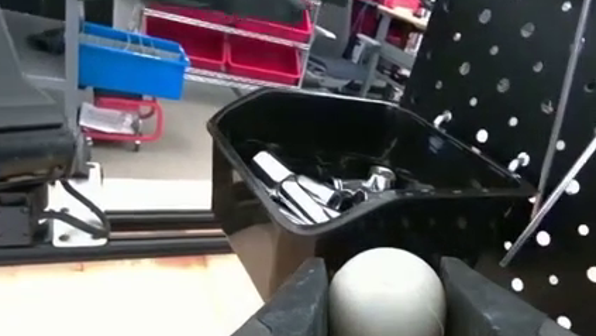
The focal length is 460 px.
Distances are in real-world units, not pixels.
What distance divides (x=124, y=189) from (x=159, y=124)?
2112 millimetres

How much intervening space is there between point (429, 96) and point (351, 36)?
3902 millimetres

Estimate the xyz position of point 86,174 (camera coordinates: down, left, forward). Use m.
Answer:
(0.009, 0.266, 0.598)

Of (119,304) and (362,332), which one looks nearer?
(362,332)

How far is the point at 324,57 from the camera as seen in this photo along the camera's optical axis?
3750 millimetres

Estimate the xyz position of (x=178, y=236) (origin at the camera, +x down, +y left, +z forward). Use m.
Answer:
(0.082, 0.140, 0.545)

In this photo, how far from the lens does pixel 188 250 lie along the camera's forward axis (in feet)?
1.763

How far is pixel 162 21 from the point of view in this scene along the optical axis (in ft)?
10.070

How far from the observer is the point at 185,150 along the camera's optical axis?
8.561 feet

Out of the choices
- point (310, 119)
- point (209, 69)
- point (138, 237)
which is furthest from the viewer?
point (209, 69)

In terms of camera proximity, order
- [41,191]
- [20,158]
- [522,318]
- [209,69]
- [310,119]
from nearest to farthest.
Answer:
[522,318], [310,119], [20,158], [41,191], [209,69]

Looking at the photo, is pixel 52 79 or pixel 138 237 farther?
pixel 52 79

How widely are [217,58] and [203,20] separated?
272 millimetres

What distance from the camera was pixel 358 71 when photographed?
390.0 centimetres

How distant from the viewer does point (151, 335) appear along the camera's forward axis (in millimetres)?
421

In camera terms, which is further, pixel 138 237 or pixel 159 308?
pixel 138 237

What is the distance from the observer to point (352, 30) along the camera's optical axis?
396.1cm

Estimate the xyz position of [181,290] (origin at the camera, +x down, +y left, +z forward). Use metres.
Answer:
(0.129, 0.123, 0.484)

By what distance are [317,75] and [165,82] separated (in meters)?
1.608

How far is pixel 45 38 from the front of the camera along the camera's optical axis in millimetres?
2630

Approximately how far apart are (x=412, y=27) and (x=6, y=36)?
371.8 cm

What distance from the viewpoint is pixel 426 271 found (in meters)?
0.091
